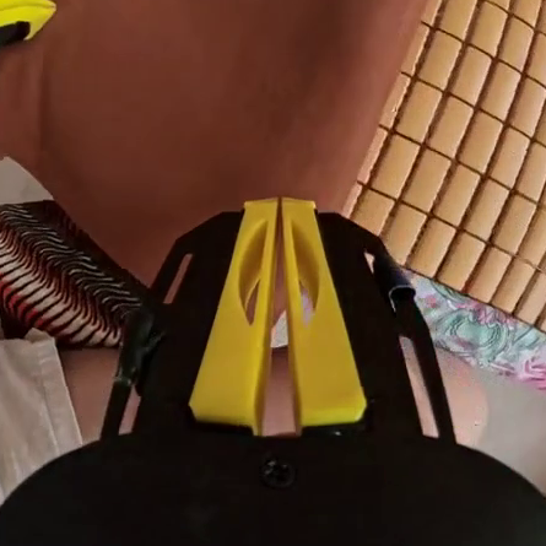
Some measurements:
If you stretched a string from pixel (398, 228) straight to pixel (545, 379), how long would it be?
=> 24.2 cm
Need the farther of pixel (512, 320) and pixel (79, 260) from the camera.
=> pixel (79, 260)
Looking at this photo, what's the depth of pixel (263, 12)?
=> 18.1 cm
